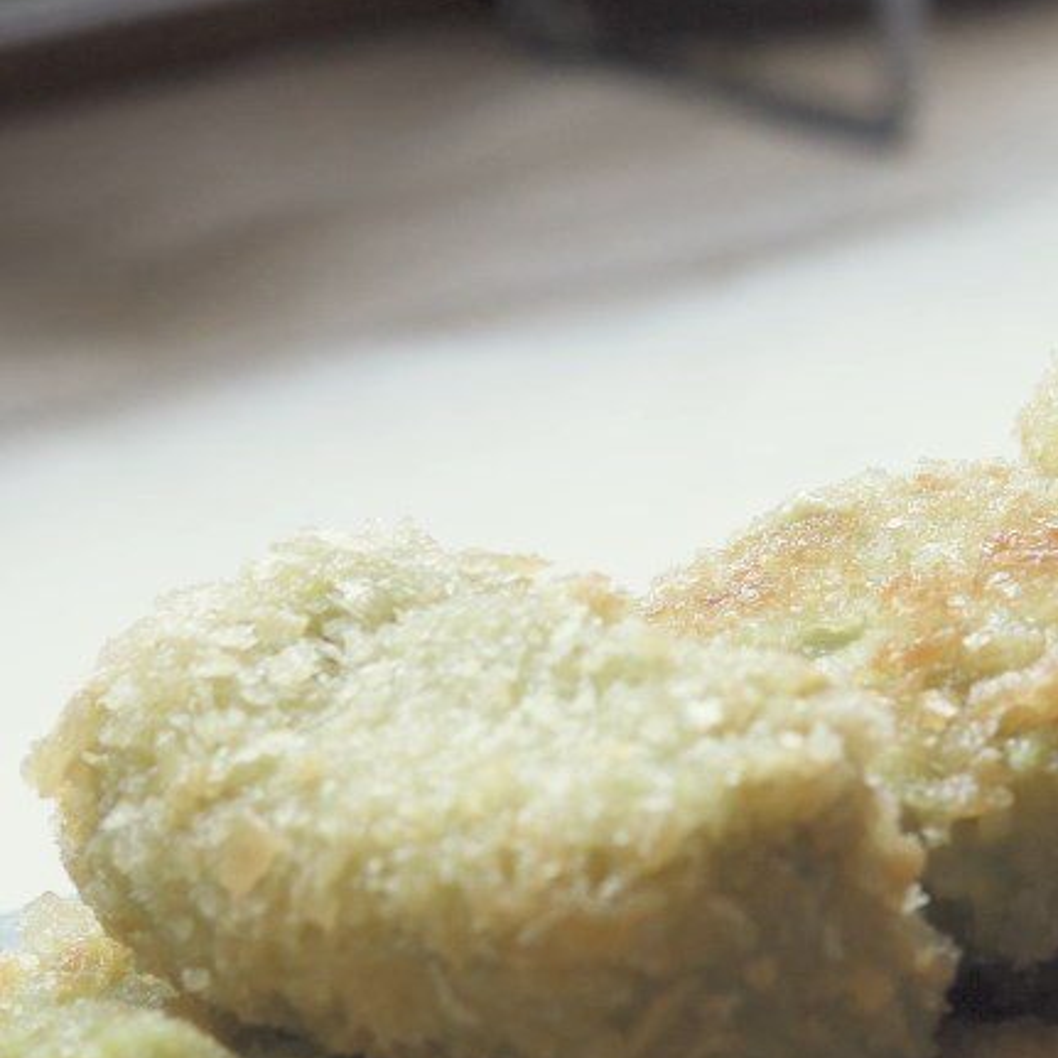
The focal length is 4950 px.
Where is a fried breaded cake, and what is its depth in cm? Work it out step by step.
Location: (511, 850)
Opposite edges: (77, 695), (938, 997)
Size in pixels = sqrt((938 - 77)**2 + (997 - 695)**2) = 912 px
Physical size ~ 6.0 cm
Depth = focal length * physical size / size in pixels = 4950 * 6.0 / 912 = 32.6 cm
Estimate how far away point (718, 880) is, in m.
0.317
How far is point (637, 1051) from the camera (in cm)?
31.8
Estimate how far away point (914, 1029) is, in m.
0.327
